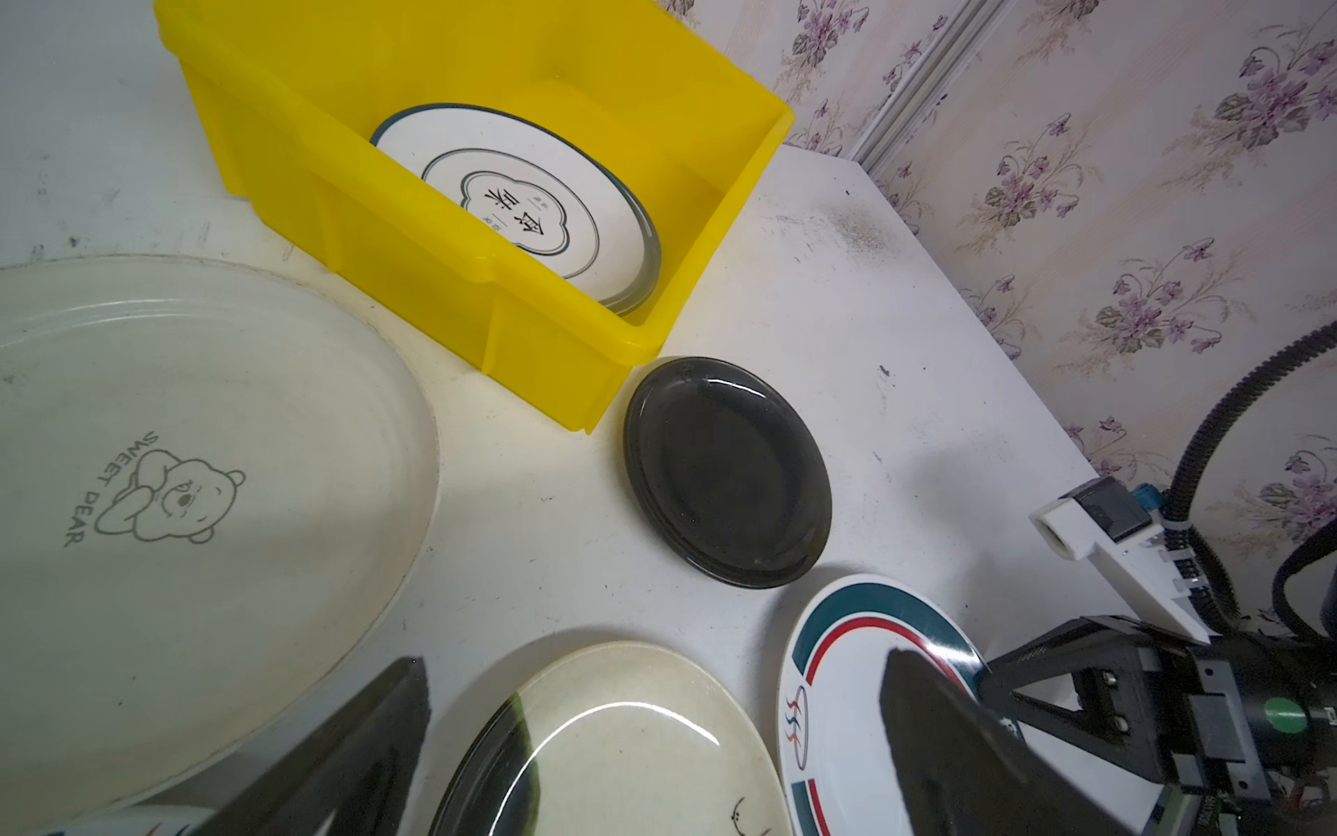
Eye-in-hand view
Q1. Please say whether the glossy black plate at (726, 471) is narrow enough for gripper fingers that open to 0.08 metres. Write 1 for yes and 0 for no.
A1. 0

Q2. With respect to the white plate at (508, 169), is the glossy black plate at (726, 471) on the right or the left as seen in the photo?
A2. Right

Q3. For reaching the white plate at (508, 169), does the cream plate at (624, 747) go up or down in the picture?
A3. Up

